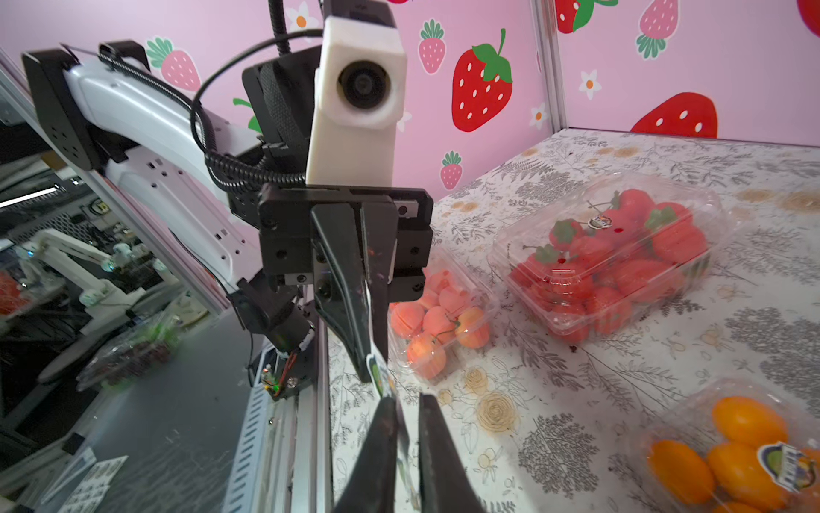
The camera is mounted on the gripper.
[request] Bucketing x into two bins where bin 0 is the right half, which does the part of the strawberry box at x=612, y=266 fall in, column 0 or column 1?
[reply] column 0
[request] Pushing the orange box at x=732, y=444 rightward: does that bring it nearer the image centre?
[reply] no
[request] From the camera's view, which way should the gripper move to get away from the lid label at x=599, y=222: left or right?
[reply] left
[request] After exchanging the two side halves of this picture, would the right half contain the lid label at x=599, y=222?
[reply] no
